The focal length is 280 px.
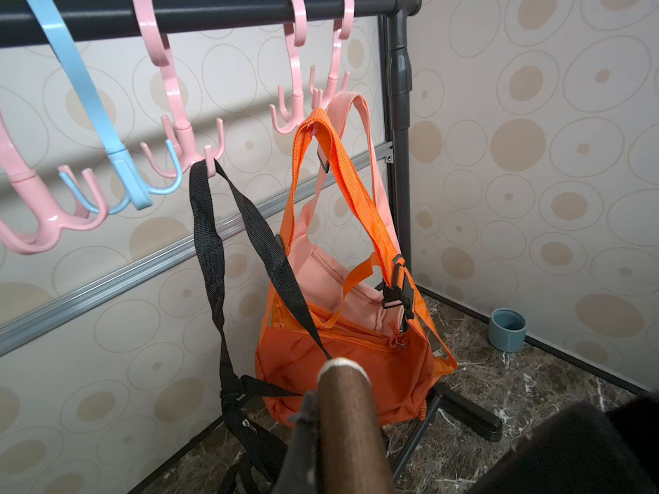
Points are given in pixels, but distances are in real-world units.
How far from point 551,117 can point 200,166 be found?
2.125 ft

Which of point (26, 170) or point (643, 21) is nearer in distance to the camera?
point (26, 170)

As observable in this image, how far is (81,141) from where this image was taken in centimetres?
39.9

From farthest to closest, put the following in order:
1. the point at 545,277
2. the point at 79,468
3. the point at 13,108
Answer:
the point at 545,277, the point at 79,468, the point at 13,108

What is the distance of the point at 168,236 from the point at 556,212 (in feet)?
2.629

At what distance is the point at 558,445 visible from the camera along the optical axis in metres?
0.081

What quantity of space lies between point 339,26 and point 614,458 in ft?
1.130

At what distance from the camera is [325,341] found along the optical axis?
0.435 metres

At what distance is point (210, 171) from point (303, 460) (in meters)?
0.210

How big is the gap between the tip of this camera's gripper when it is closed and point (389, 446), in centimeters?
59.0

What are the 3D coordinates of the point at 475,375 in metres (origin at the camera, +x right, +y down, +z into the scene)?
(0.342, 0.281, 0.656)

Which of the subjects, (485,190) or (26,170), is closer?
(26,170)

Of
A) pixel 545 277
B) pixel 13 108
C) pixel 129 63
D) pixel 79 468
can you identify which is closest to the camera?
pixel 13 108

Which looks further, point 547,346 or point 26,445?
point 547,346

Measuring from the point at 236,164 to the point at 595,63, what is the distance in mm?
654

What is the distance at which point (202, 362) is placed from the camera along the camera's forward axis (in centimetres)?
64.1

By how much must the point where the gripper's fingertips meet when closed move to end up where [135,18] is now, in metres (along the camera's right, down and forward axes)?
(-0.116, -0.181, 0.070)

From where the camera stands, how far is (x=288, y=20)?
9.40 inches

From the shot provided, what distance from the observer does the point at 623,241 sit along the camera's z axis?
54.4 cm

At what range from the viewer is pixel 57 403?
472 mm

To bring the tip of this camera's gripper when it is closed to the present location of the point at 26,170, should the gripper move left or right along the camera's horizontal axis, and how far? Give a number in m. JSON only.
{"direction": "left", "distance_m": 0.167}

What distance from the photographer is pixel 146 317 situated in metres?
0.531

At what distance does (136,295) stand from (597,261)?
92.6 cm

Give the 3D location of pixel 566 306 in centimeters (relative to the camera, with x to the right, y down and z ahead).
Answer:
(56.7, 13.3, 67.6)

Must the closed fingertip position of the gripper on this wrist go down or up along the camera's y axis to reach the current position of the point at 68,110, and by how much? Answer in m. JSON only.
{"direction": "up", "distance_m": 0.230}

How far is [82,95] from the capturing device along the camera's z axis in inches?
6.12

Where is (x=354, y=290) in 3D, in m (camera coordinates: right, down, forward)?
(0.047, 0.079, 0.537)
